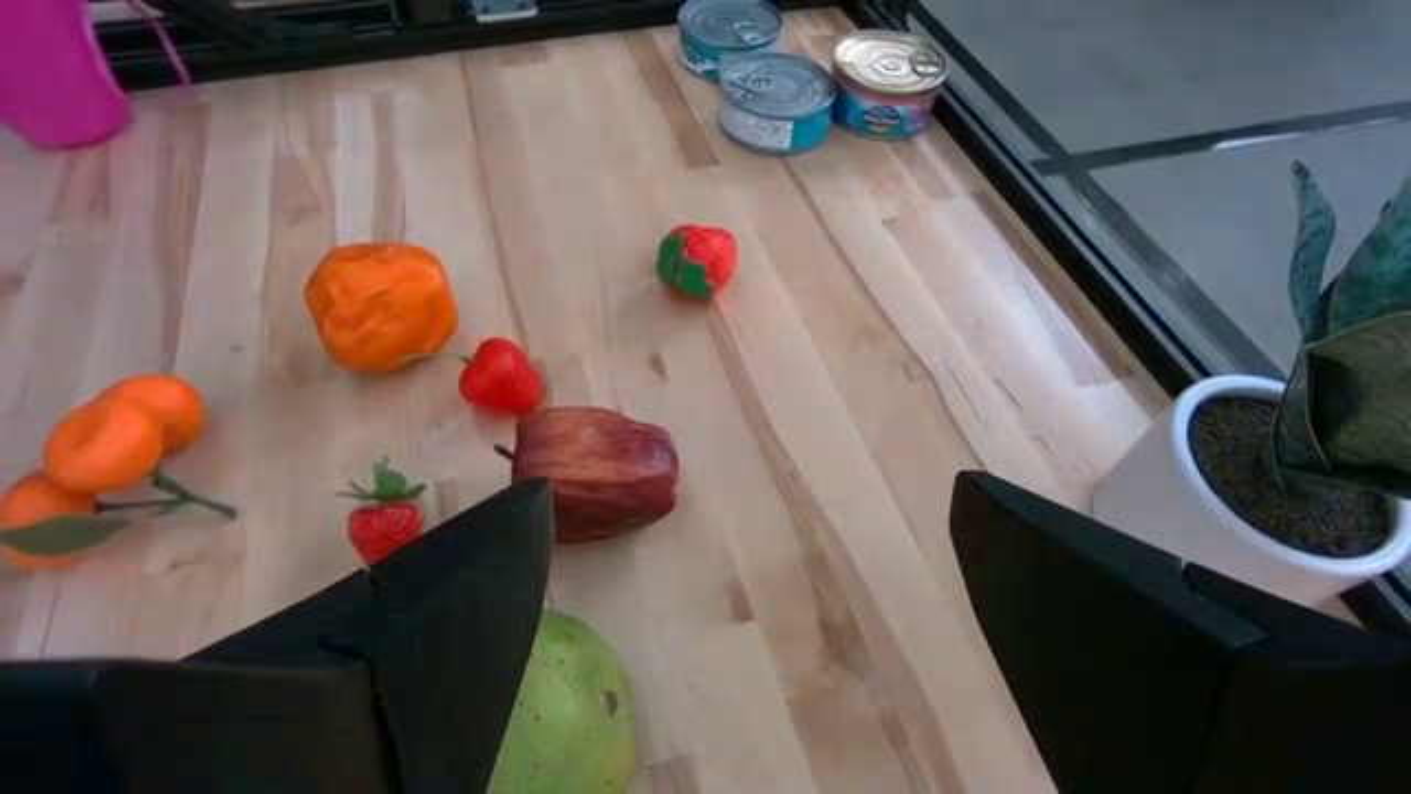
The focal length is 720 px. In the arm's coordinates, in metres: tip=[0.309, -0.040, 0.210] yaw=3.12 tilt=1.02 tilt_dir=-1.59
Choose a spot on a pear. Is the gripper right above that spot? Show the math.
Pear: pixel (561, 717)
Going straight down, the gripper lands at: (735, 786)
Gap right in the image ≈ -0.059 m
Gap up in the image ≈ 0.009 m
Image right, in the arm's axes = (cos(yaw), sin(yaw)) = (cos(3.12), sin(3.12)) = (-1.000, 0.022)
Image up, in the arm's axes = (-sin(yaw), cos(yaw)) = (-0.022, -1.000)
Move = gap right × image right + gap up × image up = -0.059 × (-1.000, 0.022) + 0.009 × (-0.022, -1.000) = (0.059, -0.010) m
Target = tip + move = (0.309, -0.040) + (0.059, -0.010) = (0.368, -0.050) m
Distance to move = √(0.059² + (-0.010)²) = 0.060 m
Lined up (within 0.02 m)? 0.060 ≥ 0.02, so no
